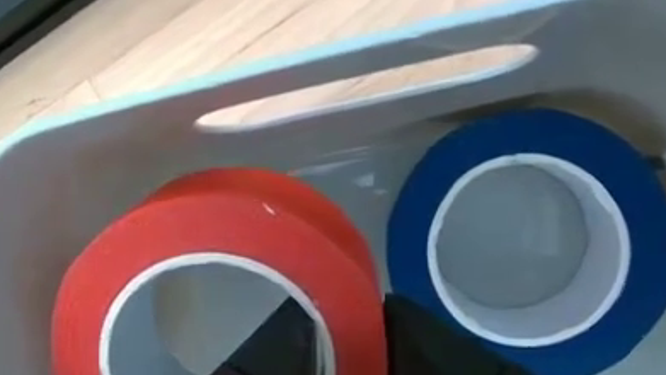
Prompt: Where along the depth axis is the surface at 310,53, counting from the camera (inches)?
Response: It's roughly 2.9 inches from the lens.

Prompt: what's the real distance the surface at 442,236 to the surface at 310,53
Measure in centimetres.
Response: They're about 7.3 centimetres apart.

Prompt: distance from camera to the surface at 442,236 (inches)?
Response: Its depth is about 5.3 inches.

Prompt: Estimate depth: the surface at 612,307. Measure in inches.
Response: I'd say 4.7 inches.

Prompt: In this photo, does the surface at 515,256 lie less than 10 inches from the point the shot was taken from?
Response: Yes

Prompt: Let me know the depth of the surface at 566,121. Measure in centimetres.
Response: 11.9 centimetres, roughly.

